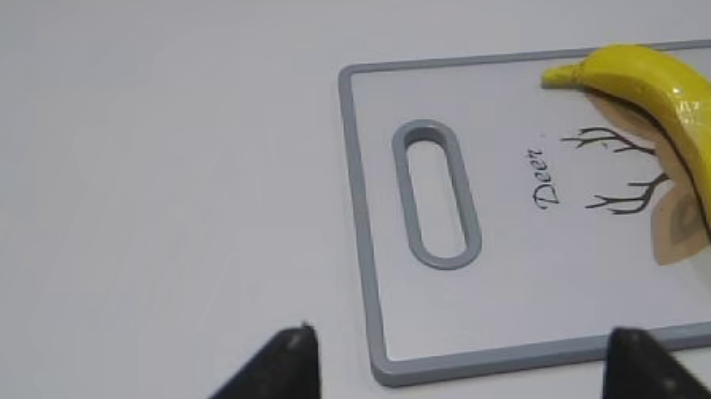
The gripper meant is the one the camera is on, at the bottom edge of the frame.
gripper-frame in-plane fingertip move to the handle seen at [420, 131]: 2 cm to the left and 7 cm down
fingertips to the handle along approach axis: 36 cm
